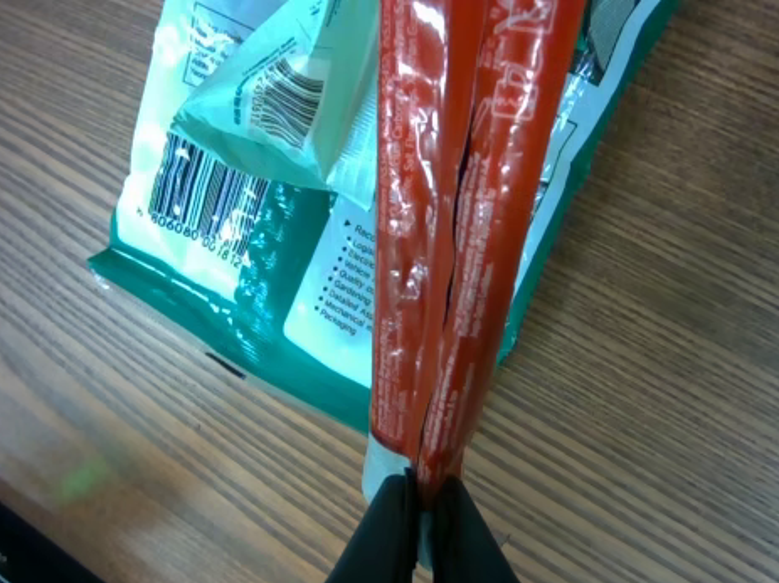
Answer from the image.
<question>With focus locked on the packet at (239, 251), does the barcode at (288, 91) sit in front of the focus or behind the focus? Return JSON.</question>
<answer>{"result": "in front of the focus"}</answer>
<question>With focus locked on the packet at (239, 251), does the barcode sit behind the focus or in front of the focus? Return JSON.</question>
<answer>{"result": "in front of the focus"}</answer>
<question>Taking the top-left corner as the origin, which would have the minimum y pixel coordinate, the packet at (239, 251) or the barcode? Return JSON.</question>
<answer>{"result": "the barcode"}</answer>
